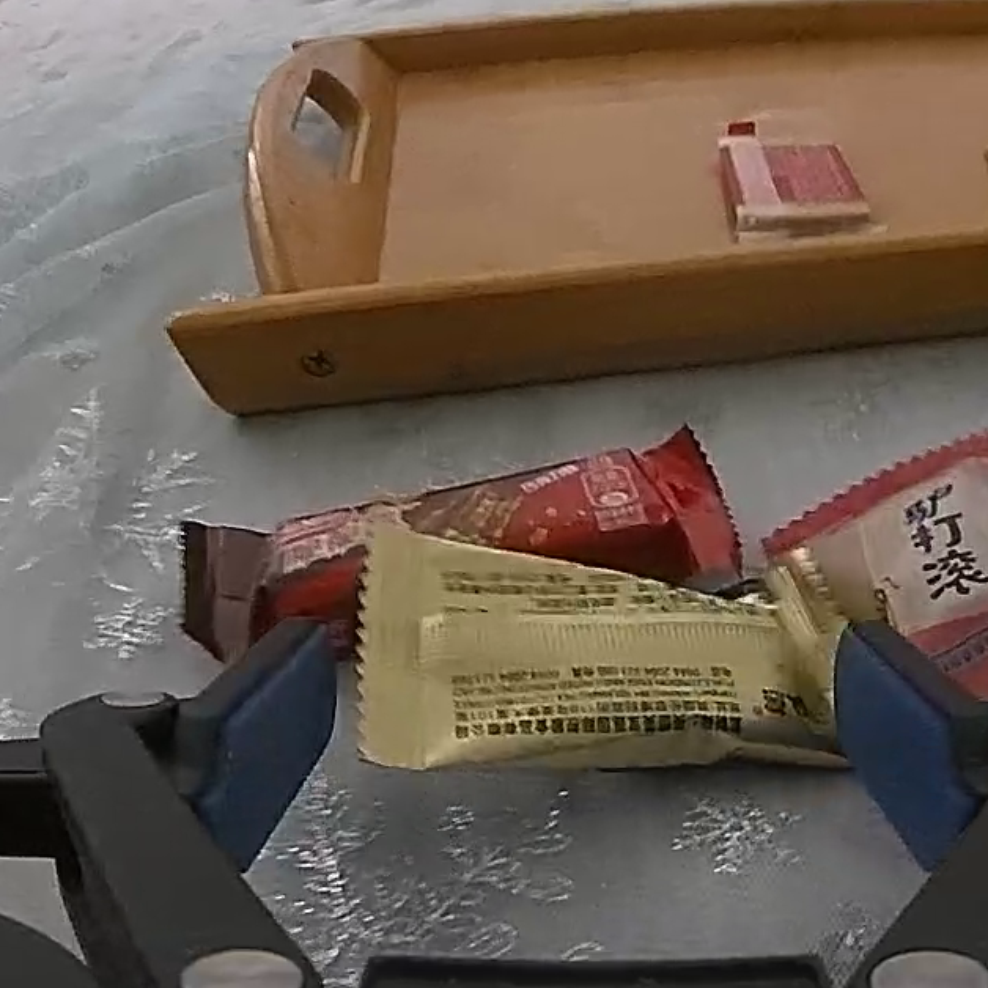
Q: From the camera's view, does putting your hand on the right side of the small pink packet at 793,183 and pushing move the small pink packet at 793,183 toward the cream wrapper?
A: Yes.
Q: Suppose a radar at the camera lens pinged once. Would the echo off the cream wrapper arrive after the echo off the small pink packet at 793,183?
A: No.
Q: If the small pink packet at 793,183 and the cream wrapper swapped places, would the small pink packet at 793,183 end up farther from the camera than it is now?
A: No.
Q: Looking from the bottom of the picture upward, is the cream wrapper seen later than the small pink packet at 793,183?
A: No.
Q: Knock the small pink packet at 793,183 into the cream wrapper: which way does the cream wrapper go on camera, left or right?
A: Left.
